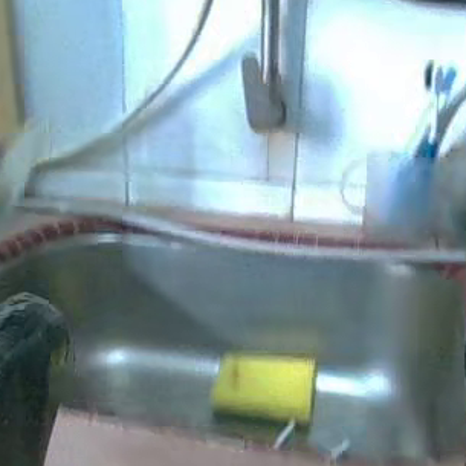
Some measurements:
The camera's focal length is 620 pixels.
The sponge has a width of 97 millimeters.
